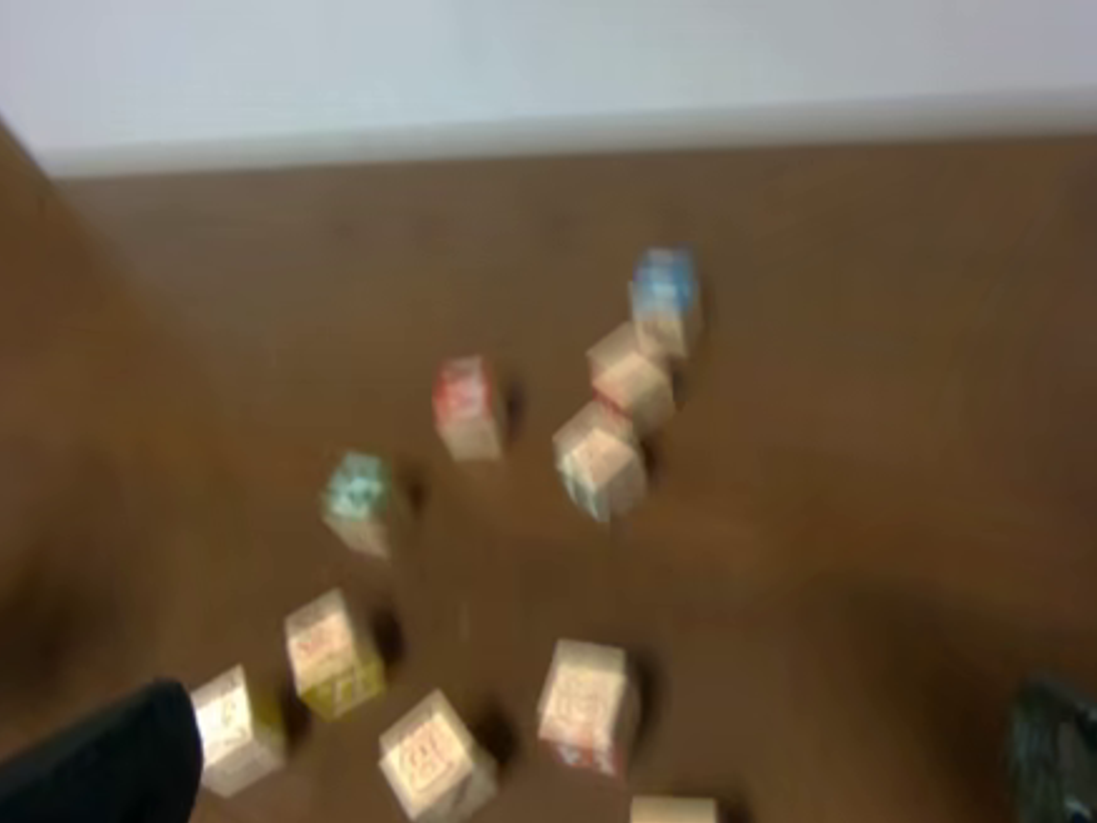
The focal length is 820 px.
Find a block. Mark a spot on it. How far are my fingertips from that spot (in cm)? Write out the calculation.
Where the fingertips would meet: pixel (583, 747), depth ≈ 9.5 cm
Block: pixel (438, 769), depth ≈ 30.5 cm
Ahead = object depth - fingertip depth = 30.5 - 9.5 = 21.0 cm
Right of the fingertips ≈ -5.5 cm
Down from the fingertips ≈ 8.6 cm
Straight-line distance = √(ahead² + right² + down²) = √(21.0² + (-5.5)² + 8.6²) = 23.3 cm
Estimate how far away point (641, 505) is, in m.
0.394
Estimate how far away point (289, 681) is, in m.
0.386
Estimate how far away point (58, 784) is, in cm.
7.1
